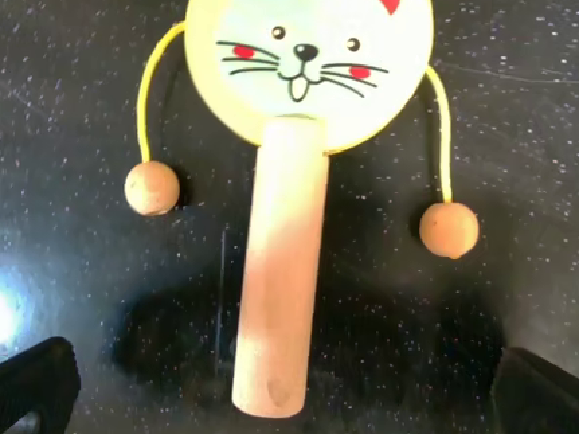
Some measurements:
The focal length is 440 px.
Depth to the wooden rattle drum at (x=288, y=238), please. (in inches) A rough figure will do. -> 3
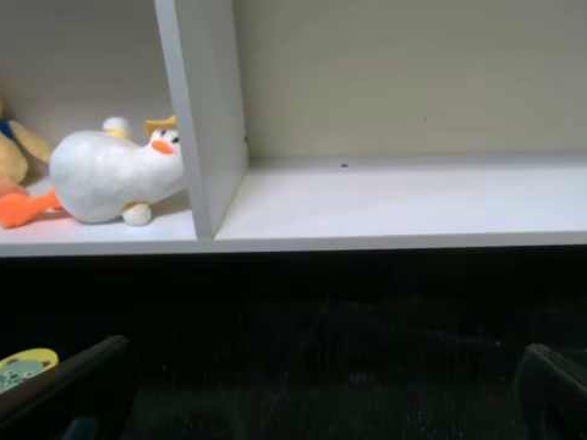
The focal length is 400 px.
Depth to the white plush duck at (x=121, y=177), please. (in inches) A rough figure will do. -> 13
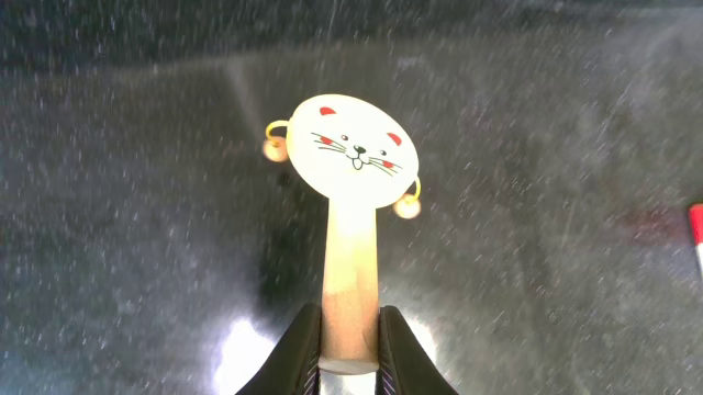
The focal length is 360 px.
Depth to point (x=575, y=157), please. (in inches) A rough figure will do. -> 9
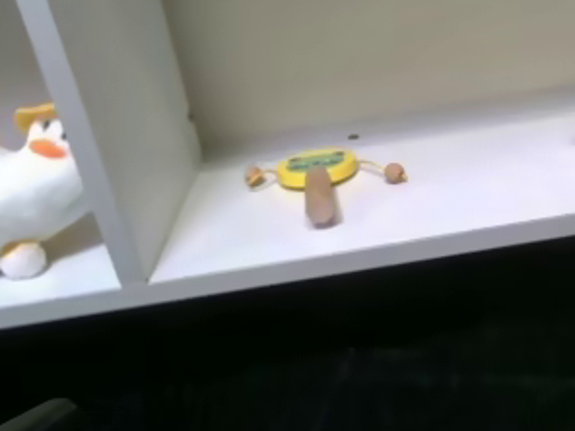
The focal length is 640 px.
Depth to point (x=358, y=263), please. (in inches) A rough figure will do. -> 13
